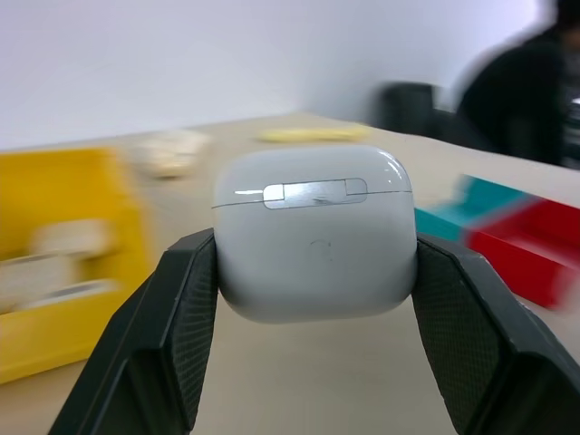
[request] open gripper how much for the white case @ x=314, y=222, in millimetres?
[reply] That'd be about 50 millimetres.
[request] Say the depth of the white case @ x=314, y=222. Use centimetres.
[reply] It's about 9 centimetres away.
